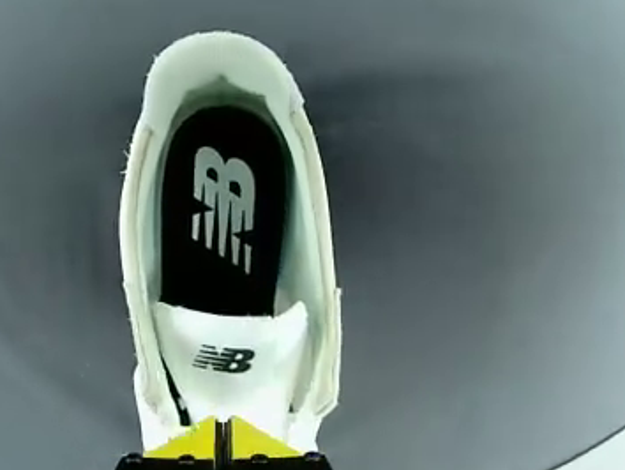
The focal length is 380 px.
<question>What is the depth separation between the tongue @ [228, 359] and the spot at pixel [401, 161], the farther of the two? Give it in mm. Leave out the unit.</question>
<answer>110</answer>
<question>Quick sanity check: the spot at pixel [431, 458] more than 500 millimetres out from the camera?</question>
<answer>No</answer>
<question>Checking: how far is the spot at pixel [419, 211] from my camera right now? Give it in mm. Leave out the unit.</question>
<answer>234</answer>
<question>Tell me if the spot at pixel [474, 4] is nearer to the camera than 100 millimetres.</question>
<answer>No</answer>
